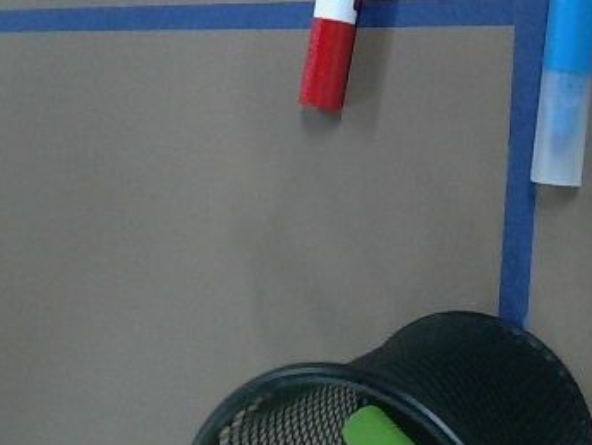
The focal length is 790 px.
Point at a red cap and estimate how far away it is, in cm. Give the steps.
Pixel: (332, 36)
Opposite edges: (319, 108), (335, 21)
Span in the image = √((335 - 319)² + (108 - 21)²) = 88 px
Actual span ≈ 3.0 cm
Depth = focal length × actual span / span in the image = 790 × 3.0 / 88 = 26.9 cm
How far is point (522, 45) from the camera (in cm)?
25.9
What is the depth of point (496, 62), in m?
0.26
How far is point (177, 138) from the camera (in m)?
0.32
